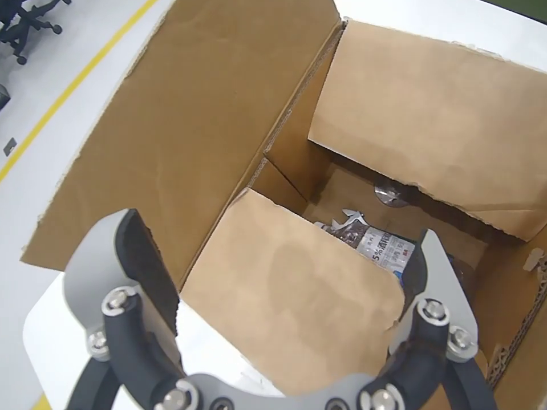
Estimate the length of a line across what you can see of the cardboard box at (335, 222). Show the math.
Physical span ~ 32.8 cm
Edges: (266, 375), (420, 37)
Apparent span = sqrt((420 - 266)**2 + (375 - 37)**2) = 371 px
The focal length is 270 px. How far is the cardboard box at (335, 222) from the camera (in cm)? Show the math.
Distance = focal length * physical span / apparent span = 270 * 32.8 / 371 = 23.9 cm
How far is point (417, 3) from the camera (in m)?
0.45
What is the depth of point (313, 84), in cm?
27.8
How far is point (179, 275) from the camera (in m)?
0.25
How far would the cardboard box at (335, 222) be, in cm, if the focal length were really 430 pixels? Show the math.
Distance = focal length * physical span / apparent span = 430 * 32.8 / 371 = 38.0 cm
